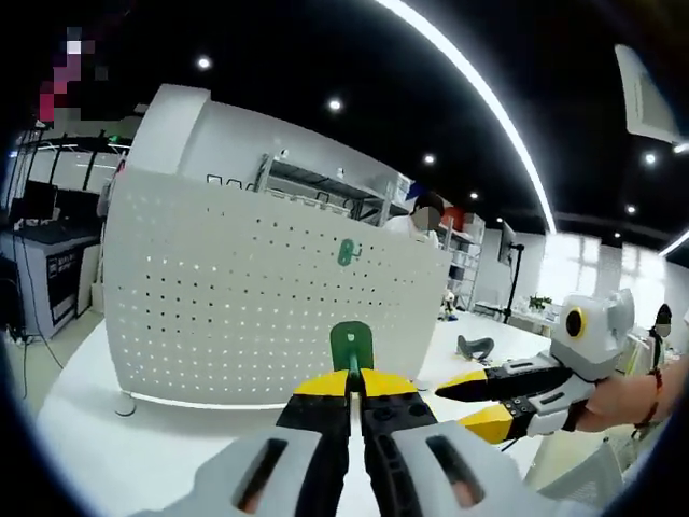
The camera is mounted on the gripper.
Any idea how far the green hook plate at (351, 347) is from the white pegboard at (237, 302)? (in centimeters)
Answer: 24.3 centimetres
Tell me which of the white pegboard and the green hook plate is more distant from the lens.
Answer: That would be the white pegboard.
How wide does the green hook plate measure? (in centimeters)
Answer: The green hook plate: about 2.3 centimetres.
